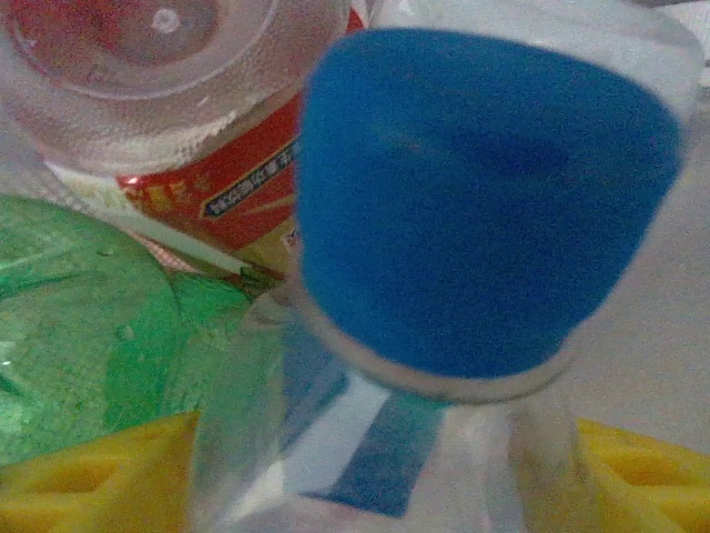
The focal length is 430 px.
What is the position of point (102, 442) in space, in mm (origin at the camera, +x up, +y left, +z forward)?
(-31, 45, 76)

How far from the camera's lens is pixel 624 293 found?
0.809ft

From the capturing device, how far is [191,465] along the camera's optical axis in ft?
0.273

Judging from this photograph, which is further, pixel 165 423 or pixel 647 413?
pixel 647 413

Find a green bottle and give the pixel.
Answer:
(79, 322)

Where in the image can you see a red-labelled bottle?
(211,144)

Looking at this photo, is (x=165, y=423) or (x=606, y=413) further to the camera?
(x=606, y=413)

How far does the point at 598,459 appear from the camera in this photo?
0.224ft

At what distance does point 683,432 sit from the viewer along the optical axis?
246 millimetres

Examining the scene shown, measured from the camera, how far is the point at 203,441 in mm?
89

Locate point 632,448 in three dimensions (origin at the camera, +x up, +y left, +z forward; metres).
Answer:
(-0.030, -0.046, 0.071)

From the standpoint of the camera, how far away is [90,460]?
71 millimetres

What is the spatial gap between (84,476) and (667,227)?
281 millimetres

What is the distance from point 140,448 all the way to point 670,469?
0.086 meters

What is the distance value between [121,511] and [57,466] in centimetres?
1.7

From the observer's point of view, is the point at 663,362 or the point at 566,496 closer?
the point at 566,496

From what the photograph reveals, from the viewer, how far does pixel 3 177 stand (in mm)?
324

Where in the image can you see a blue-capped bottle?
(488, 200)

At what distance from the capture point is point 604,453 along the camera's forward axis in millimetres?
70
